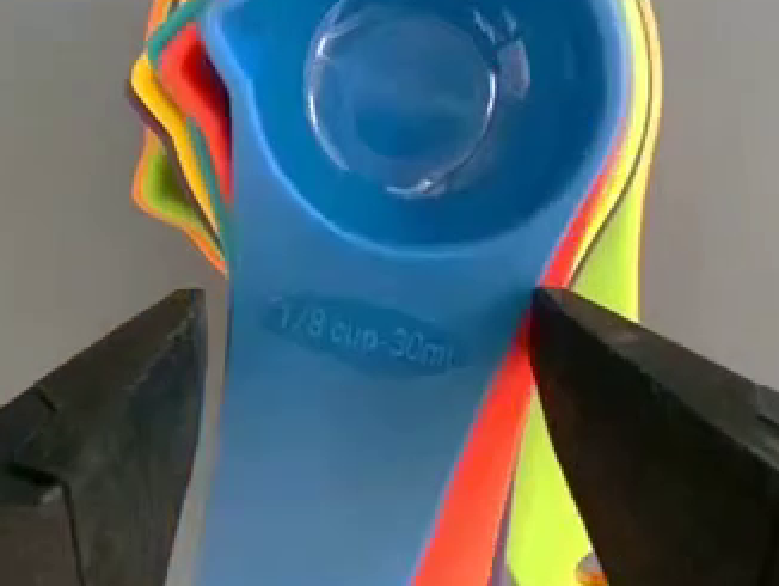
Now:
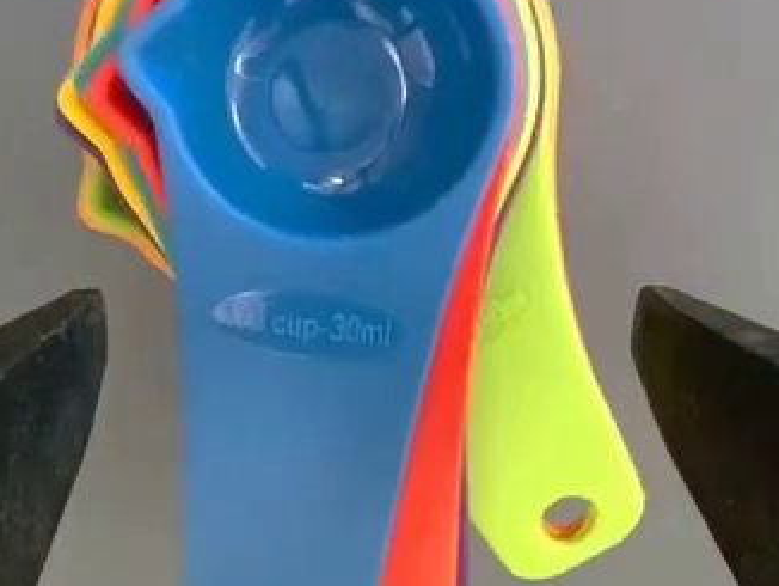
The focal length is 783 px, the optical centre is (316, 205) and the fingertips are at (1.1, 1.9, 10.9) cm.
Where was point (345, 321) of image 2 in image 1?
[407, 337]
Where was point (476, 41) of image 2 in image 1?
[584, 56]
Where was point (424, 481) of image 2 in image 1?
[463, 511]
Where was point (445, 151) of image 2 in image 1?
[534, 170]
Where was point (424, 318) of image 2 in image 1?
[491, 342]
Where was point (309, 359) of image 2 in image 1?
[365, 375]
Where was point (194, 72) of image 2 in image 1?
[277, 50]
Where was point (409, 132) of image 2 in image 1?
[495, 147]
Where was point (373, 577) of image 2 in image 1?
out of view
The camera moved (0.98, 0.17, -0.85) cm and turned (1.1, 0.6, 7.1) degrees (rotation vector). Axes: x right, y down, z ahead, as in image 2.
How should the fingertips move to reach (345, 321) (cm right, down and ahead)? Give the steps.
In image 1: (407, 337)
Lens distortion: small
Corrected for the turn = (407, 337) rotated by (-1.1, -0.6, -7.1) degrees = (416, 340)
Shift in x = 416 - 345 = 71 px
Pixels from centre = 416 - 316 = 100 px
Depth = (focal length * move right - pixels from centre * move ahead) / shift = (783 * 0.98 - 100 * (-0.85)) / 71 = (767.34 - (-85)) / 71 = 852.34 / 71 = 12.0 cm
Right of the camera = (x - centre x) * depth / focal length = (345 - 316) * 12.0 / 783 = 0.4 cm
Down from the camera = (y - centre y) * depth / focal length = (321 - 205) * 12.0 / 783 = 1.8 cm
From the fingertips = (right, down, depth) - fingertips = (0.4, 1.8, 12.0) - (1.1, 1.9, 10.9) = (-0.7, -0.1, 1.1) cm
Between the fingers? maybe
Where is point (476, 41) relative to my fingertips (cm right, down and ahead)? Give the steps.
In image 1: (584, 56)
Lens distortion: small
Corrected for the turn = (584, 56) rotated by (-1.1, -0.6, -7.1) degrees = (555, 41)
Shift in x = 555 - 476 = 79 px
Pixels from centre = 555 - 316 = 239 px
Depth = (focal length * move right - pixels from centre * move ahead) / shift = (783 * 0.98 - 239 * (-0.85)) / 79 = (767.34 - (-203.15)) / 79 = 970.49 / 79 = 12.3 cm
Right of the camera = (x - centre x) * depth / focal length = (476 - 316) * 12.3 / 783 = 2.5 cm
Down from the camera = (y - centre y) * depth / focal length = (41 - 205) * 12.3 / 783 = -2.6 cm
From the fingertips = (right, down, depth) - fingertips = (2.5, -2.6, 12.3) - (1.1, 1.9, 10.9) = (1.4, -4.5, 1.4) cm
Between the fingers? no
